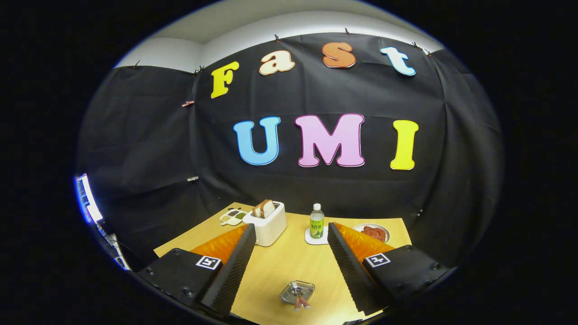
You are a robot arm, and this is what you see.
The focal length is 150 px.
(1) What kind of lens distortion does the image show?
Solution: Round fisheye distortion with dark edges
(2) Which is more close to camera, the point at <232, 217> or the surface at <193, 235>?
Solution: the surface at <193, 235>
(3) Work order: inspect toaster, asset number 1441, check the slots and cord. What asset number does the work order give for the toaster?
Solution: The work order gives asset number 1441.
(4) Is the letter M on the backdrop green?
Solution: No, the letter M is pink.
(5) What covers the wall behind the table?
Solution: Black fabric covers the wall behind the table.
